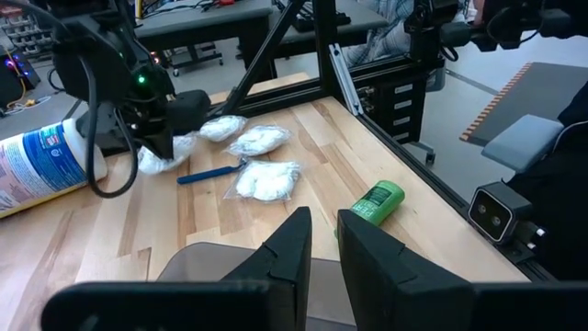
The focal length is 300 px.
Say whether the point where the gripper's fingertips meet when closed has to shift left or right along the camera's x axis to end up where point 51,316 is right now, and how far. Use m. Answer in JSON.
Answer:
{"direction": "left", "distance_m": 0.041}

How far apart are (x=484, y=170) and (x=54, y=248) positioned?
1787 millimetres

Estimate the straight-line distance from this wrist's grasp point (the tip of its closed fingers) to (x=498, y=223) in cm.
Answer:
26.3

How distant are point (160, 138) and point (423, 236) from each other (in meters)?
0.351

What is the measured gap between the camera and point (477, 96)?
2246mm

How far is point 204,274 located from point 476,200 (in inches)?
11.09

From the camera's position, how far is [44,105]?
3266mm

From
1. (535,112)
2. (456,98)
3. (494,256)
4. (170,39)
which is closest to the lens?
(494,256)

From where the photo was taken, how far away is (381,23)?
853mm

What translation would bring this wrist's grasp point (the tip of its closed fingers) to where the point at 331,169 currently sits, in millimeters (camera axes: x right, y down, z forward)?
(41, -17, 335)

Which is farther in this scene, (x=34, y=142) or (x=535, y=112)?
(x=535, y=112)

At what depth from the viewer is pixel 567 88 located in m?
2.114

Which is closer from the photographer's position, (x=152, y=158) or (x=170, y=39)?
(x=152, y=158)

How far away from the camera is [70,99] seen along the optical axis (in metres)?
3.302

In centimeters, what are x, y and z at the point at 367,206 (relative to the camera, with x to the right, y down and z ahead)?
(8.0, 4.4, 34.0)

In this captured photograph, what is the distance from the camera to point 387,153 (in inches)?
18.03

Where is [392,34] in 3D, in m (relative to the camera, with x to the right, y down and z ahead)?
(0.368, -0.511, 1.132)

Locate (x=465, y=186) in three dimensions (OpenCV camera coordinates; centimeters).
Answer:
(86.5, 9.2, 151.6)

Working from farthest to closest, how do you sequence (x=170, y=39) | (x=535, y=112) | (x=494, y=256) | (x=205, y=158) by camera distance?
(x=535, y=112) → (x=170, y=39) → (x=205, y=158) → (x=494, y=256)

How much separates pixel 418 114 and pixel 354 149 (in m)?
0.338

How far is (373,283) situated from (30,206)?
1.937ft

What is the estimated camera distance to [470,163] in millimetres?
1644

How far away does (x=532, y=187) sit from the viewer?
60.5 cm

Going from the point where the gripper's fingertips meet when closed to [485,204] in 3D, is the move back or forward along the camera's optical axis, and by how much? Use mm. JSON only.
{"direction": "forward", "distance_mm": 190}

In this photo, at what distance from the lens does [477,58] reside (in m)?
2.770

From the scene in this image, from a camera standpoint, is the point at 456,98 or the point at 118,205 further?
the point at 456,98

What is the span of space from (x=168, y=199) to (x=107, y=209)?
96mm
